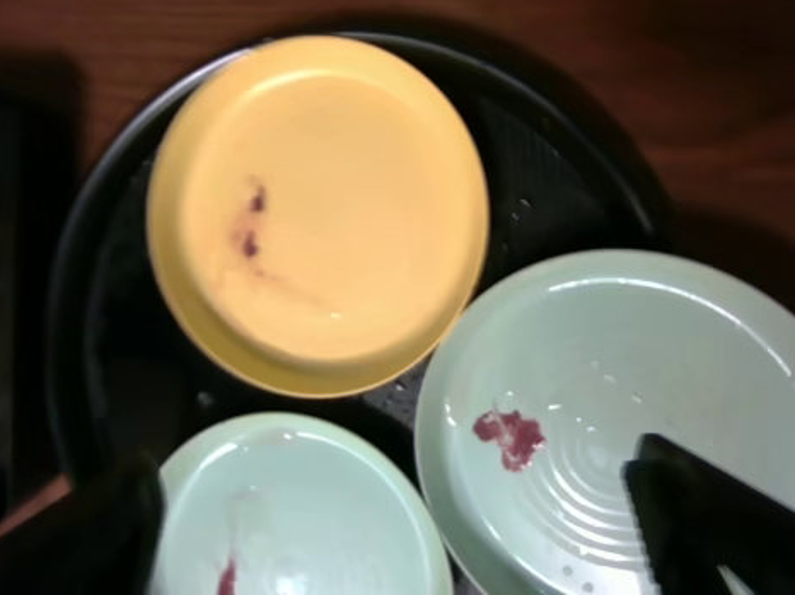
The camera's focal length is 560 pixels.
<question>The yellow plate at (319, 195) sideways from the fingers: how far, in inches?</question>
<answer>Best guess: 1.4 inches to the left.</answer>
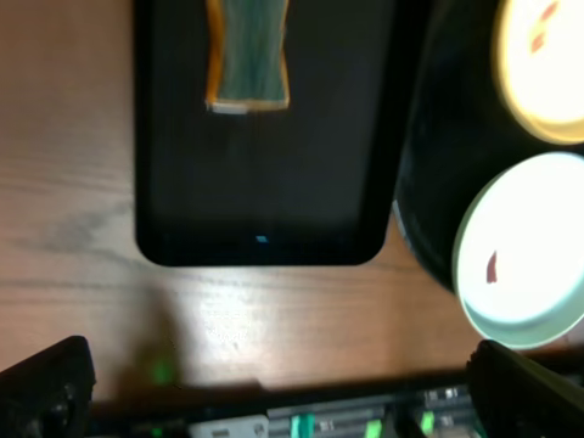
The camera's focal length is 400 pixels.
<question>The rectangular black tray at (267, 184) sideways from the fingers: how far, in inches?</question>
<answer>Best guess: 0.4 inches to the left.</answer>
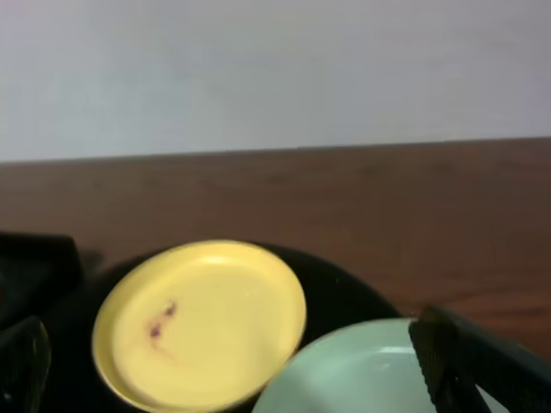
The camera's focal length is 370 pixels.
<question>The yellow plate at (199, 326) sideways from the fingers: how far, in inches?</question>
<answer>Best guess: 0.8 inches to the left.</answer>
